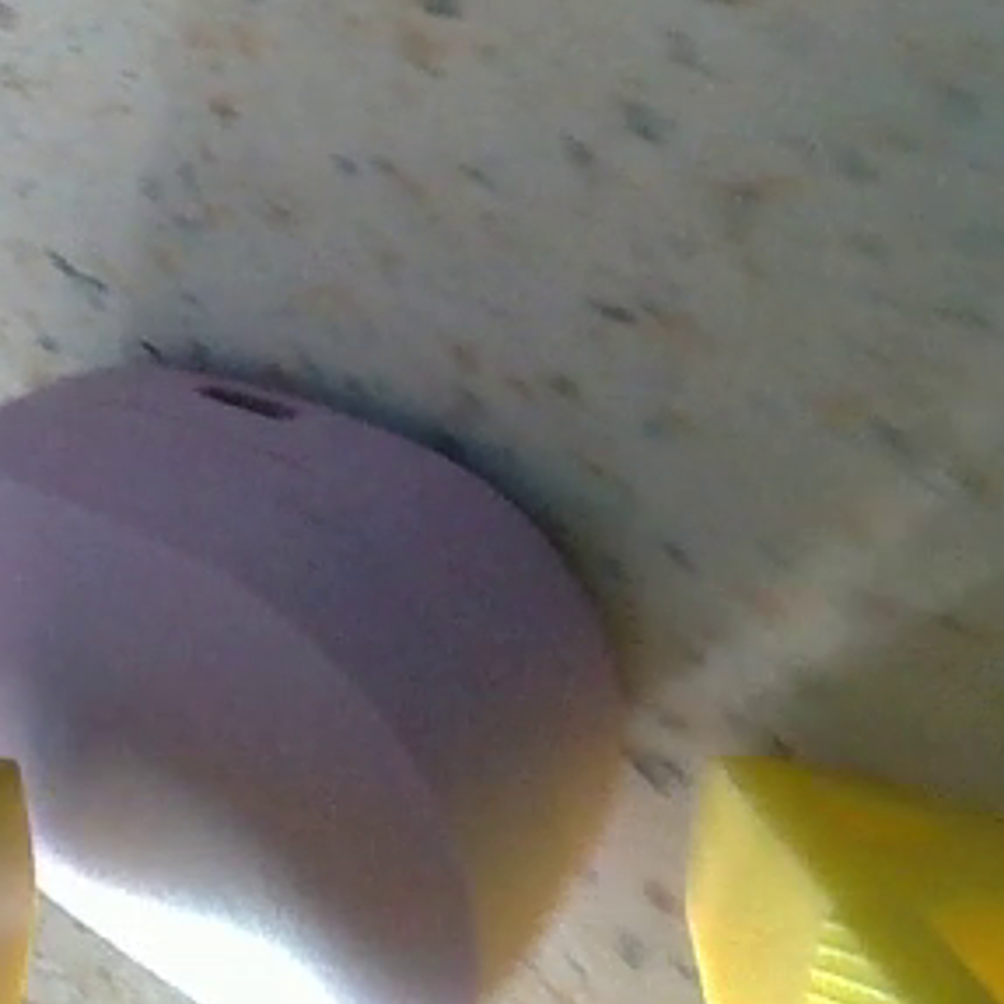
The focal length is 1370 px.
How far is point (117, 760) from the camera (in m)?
0.088
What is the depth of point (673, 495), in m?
0.087
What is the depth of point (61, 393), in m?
0.101
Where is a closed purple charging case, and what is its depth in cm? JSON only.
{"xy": [232, 694], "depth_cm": 8.1}
